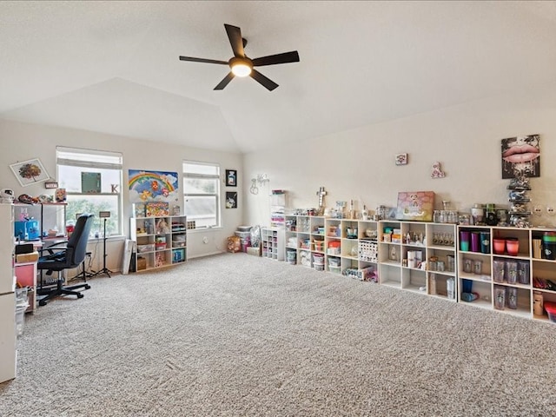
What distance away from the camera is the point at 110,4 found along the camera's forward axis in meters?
2.26

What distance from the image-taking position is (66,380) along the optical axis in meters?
2.08

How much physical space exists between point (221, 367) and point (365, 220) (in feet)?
10.8

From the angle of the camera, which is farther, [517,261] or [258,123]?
[258,123]

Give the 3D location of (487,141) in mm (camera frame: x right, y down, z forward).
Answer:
(2792, -896, 3607)

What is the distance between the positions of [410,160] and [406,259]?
1.57 meters

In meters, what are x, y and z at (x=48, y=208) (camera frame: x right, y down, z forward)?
(-3.85, 0.01, 4.55)

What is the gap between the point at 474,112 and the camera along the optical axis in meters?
3.70

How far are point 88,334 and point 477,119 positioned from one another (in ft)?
17.6

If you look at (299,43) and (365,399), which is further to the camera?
(299,43)

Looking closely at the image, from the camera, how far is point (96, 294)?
398 centimetres

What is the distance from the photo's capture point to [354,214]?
16.3ft

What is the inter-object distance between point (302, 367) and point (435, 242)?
293 centimetres

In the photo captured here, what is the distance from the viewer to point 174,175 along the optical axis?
607 centimetres

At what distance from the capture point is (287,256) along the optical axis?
589 centimetres

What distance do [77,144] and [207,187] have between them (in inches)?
107

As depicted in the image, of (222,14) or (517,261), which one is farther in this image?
(517,261)

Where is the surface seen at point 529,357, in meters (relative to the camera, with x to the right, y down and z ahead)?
(2.15, 1.27, 2.32)

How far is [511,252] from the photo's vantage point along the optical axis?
3236 millimetres

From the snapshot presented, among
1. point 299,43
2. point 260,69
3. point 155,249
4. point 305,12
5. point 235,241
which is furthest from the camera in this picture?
point 235,241

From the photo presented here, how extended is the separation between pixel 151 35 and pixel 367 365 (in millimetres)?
3981

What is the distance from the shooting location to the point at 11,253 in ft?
7.34

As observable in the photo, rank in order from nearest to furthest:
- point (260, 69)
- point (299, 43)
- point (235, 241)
point (299, 43) → point (260, 69) → point (235, 241)
